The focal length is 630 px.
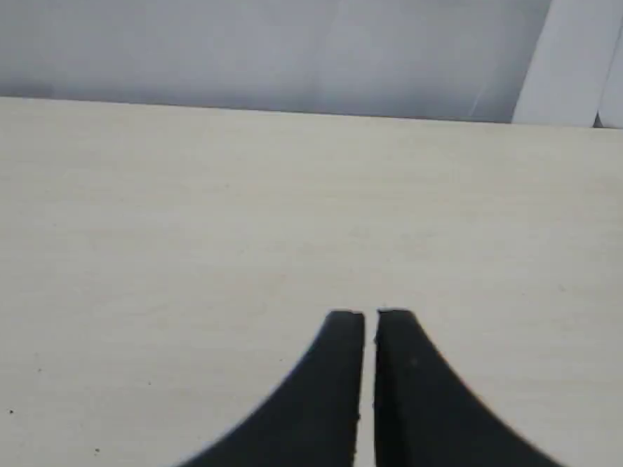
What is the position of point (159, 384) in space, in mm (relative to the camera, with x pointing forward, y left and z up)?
(354, 82, -83)

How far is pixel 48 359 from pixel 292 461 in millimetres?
334

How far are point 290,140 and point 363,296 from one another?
251mm

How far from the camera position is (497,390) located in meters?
0.36

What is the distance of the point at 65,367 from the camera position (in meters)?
0.36

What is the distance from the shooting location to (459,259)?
475 mm

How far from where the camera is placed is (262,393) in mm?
352

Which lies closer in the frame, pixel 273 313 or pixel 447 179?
pixel 273 313

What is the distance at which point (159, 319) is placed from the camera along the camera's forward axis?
1.309 ft

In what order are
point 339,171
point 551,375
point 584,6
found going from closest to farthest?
point 551,375 → point 339,171 → point 584,6

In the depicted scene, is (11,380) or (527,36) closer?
(11,380)

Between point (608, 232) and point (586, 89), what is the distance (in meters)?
0.25

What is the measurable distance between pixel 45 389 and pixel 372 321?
0.29 meters

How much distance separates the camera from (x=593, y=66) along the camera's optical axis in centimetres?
69.1

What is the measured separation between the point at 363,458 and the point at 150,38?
515 mm

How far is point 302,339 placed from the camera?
39.0 centimetres

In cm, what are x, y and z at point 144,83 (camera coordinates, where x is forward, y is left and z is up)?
(70.3, 18.3, 16.5)

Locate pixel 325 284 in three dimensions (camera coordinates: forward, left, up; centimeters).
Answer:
(43.8, -1.0, -3.5)

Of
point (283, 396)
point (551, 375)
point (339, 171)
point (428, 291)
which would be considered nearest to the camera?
point (283, 396)

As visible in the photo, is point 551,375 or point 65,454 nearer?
point 65,454

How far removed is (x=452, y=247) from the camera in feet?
1.60

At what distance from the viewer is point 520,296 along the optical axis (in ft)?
1.45

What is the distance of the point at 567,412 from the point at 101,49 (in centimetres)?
57.5
